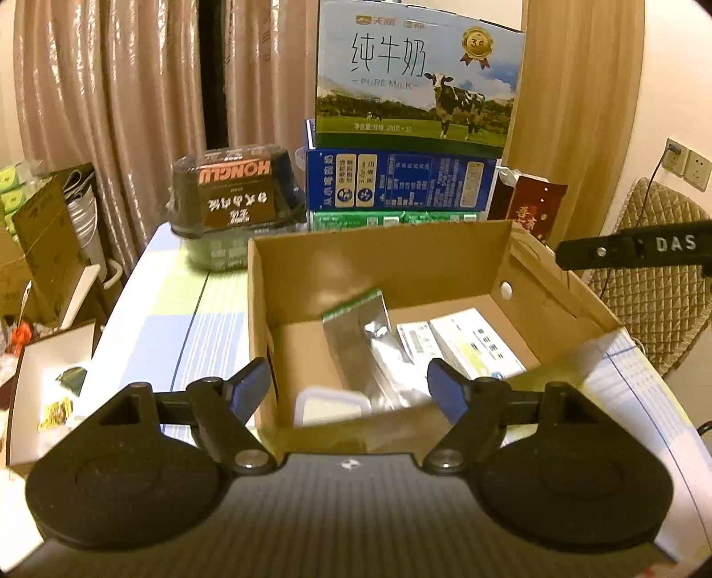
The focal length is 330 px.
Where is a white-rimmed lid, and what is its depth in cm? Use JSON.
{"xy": [331, 407], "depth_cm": 33.9}
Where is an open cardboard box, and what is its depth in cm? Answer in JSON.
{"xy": [387, 266], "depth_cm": 41.4}
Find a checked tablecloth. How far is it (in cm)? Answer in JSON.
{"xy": [177, 320], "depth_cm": 43.0}
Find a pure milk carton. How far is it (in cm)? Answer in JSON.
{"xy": [418, 75], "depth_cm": 36.8}
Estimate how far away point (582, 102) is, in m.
0.62
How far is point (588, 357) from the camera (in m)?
0.26
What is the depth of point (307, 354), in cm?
39.8
